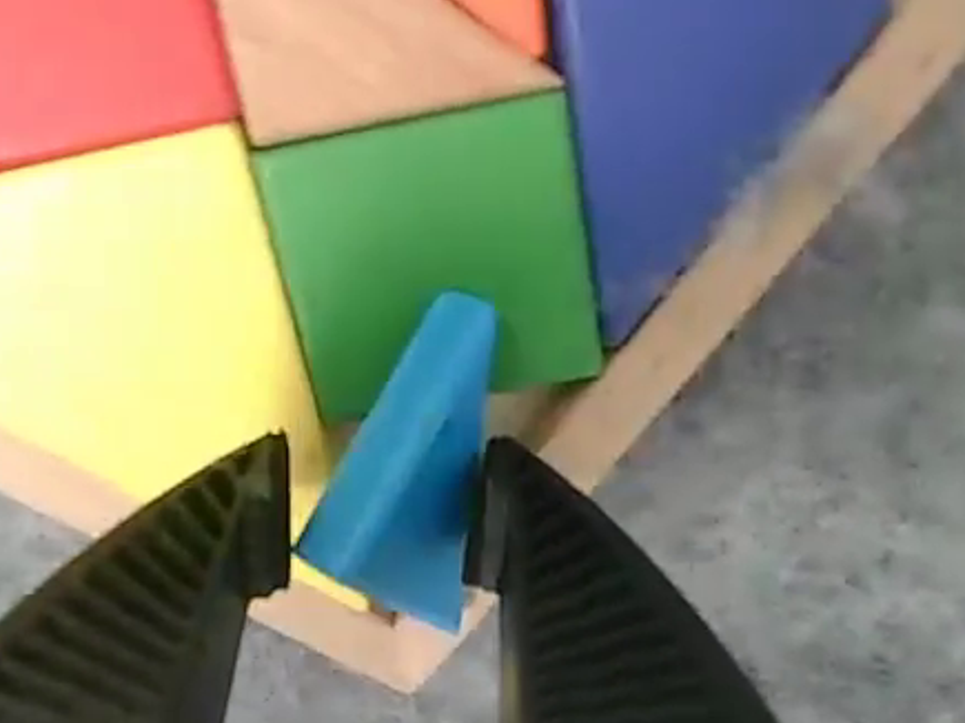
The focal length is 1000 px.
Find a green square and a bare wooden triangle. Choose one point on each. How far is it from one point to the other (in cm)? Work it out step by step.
Green square: at (422, 211), depth ~ 11.6 cm
Bare wooden triangle: at (311, 34), depth ~ 11.3 cm
Gap in the image plane ~ 2.3 cm
Depth gap = 11.6 - 11.3 = 0.3 cm
Straight-line distance = sqrt(gap in the image plane**2 + depth gap**2) = sqrt(2.3**2 + 0.3**2) = 2.3 cm
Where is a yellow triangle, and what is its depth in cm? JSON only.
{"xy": [65, 298], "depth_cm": 12.3}
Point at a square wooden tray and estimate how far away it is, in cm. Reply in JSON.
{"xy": [884, 67], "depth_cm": 11.0}
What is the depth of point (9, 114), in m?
0.12
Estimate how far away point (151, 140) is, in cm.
11.6
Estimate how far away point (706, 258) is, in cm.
11.8
